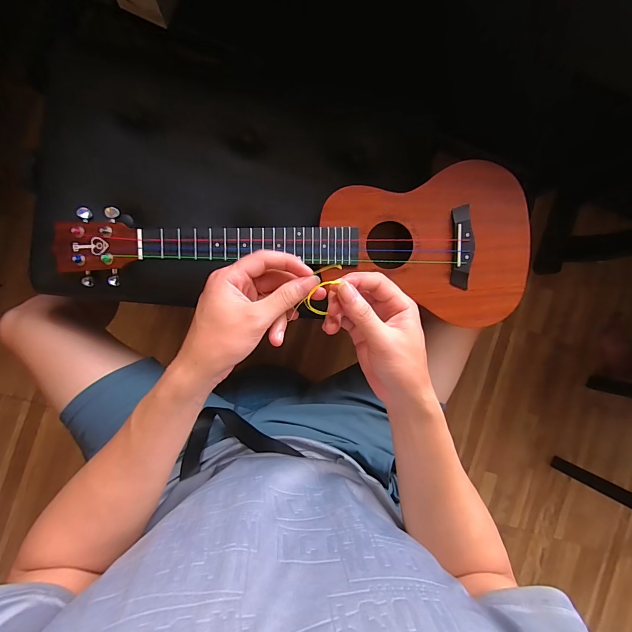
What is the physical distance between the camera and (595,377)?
1.247 metres

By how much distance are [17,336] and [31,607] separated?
15.88 inches

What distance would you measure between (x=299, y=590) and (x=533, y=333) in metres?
1.235

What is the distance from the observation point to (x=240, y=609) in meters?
0.202

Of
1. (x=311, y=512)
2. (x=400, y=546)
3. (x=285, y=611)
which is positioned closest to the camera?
(x=285, y=611)

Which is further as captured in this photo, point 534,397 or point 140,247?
point 534,397

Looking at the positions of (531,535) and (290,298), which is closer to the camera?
(290,298)

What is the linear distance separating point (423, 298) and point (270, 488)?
0.286 m

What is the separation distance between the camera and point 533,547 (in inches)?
48.17

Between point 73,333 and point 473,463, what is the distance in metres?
1.145

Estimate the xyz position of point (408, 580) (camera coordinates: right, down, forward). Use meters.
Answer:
(0.062, 0.177, 0.233)

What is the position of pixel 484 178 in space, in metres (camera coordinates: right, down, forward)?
(0.216, -0.176, 0.450)

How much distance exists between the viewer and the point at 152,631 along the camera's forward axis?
0.186m

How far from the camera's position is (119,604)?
0.205 meters

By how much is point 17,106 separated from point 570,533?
2183mm

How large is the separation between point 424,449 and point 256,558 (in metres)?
0.180

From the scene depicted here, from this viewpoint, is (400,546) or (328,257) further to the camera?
(328,257)

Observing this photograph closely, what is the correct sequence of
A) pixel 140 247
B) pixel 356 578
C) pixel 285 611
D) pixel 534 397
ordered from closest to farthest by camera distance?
pixel 285 611 → pixel 356 578 → pixel 140 247 → pixel 534 397

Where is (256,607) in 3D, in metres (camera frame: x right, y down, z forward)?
(-0.035, 0.171, 0.205)

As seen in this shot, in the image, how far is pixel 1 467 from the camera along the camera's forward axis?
99.4 centimetres

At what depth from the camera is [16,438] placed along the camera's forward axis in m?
1.000

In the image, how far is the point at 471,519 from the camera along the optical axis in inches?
13.77

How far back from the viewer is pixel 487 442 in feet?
3.752
